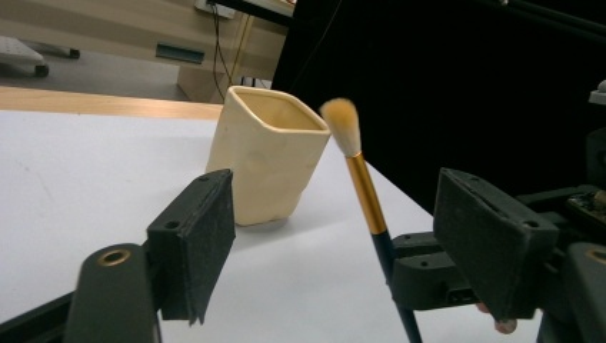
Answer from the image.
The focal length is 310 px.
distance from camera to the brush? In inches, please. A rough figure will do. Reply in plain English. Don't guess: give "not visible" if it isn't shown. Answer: Roughly 5 inches from the viewpoint.
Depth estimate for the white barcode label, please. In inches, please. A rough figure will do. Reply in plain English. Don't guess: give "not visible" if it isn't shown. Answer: not visible
